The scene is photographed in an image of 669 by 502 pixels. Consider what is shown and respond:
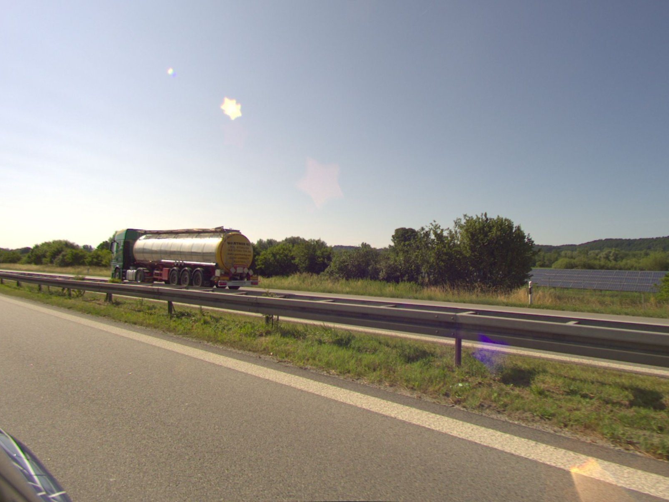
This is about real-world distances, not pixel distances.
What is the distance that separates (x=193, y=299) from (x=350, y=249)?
25.8 meters

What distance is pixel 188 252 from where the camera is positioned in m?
23.9

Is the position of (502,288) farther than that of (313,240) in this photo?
No

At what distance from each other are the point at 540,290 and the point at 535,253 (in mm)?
4269

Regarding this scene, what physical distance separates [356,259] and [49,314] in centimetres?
2436

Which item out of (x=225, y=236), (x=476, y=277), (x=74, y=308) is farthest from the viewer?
(x=476, y=277)

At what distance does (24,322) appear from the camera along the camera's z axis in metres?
10.1

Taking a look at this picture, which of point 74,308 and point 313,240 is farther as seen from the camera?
point 313,240

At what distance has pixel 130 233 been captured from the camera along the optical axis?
29.2 m

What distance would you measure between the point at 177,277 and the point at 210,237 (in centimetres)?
365

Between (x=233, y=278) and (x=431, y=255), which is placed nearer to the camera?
(x=233, y=278)

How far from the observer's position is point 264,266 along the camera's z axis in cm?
2080

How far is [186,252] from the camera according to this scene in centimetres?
2400

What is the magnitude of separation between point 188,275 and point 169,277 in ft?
5.96

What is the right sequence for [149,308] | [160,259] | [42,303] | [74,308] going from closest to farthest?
[149,308]
[74,308]
[42,303]
[160,259]

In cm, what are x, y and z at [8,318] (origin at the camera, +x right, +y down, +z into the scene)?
(-817, 163, 1089)

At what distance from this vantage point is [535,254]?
86.7 ft

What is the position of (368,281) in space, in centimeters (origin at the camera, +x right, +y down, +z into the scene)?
(265, 224, 3151)

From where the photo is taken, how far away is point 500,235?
25.8 m

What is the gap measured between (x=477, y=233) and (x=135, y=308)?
811 inches

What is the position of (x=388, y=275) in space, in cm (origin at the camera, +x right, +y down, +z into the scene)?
(410, 180, 3136)

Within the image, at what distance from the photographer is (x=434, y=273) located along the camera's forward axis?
29712mm

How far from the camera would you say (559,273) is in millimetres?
42495
